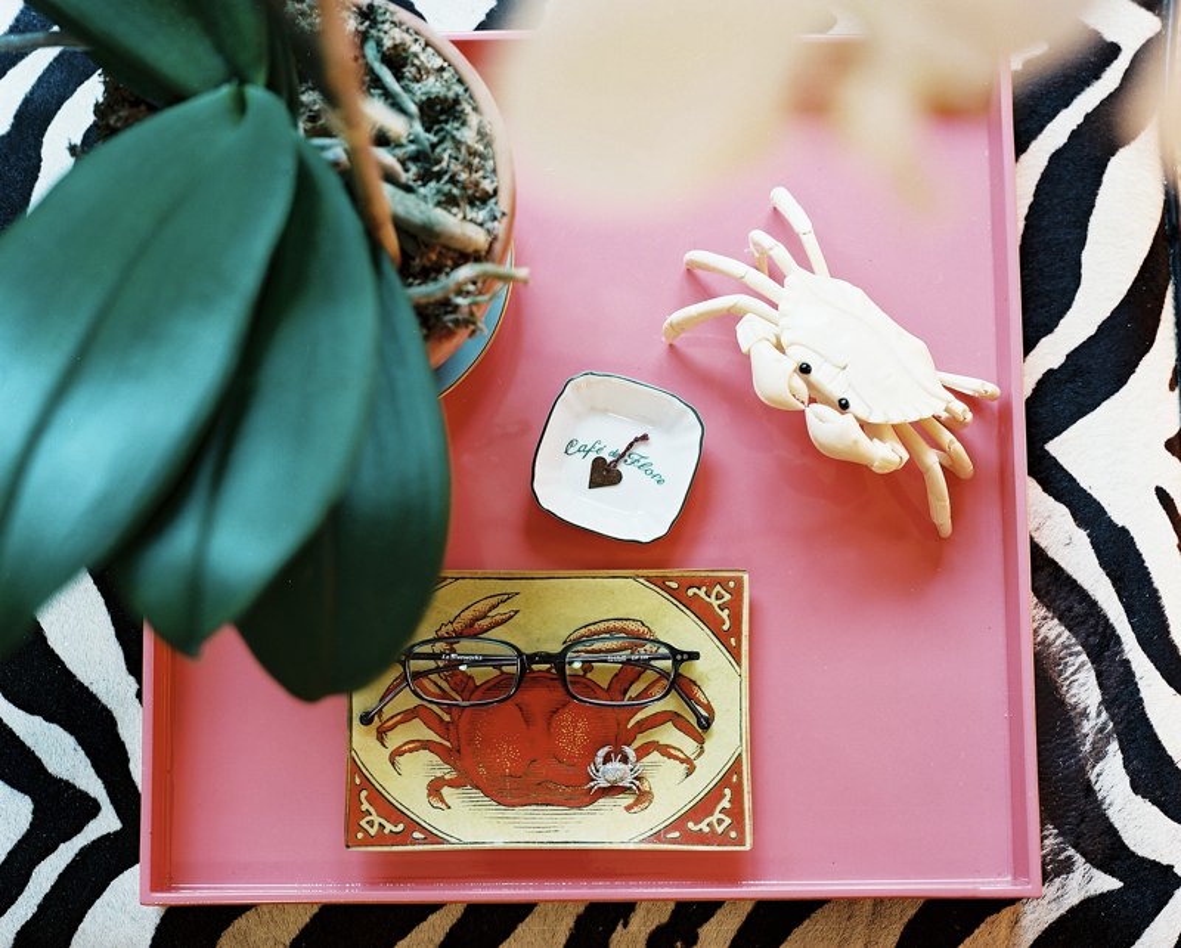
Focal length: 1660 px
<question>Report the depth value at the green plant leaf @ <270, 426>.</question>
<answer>Approximately 53.6 cm</answer>
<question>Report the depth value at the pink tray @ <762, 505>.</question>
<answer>Approximately 77.5 cm</answer>
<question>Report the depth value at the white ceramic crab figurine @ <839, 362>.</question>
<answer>Approximately 73.8 cm</answer>
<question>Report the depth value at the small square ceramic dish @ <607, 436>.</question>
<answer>Approximately 77.2 cm</answer>
